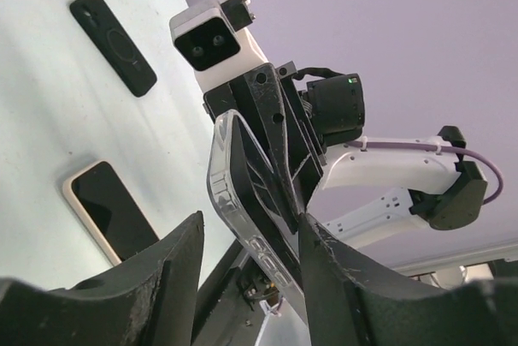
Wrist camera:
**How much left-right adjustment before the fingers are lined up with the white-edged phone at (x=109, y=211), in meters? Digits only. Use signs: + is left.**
0.164

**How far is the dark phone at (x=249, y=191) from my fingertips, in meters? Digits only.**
0.013

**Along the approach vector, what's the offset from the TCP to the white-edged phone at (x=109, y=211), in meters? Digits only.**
0.137

